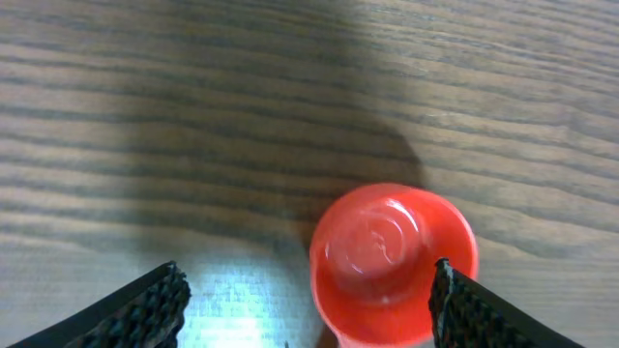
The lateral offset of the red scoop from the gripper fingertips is 36 mm right.
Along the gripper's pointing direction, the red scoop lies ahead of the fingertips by 45 mm.
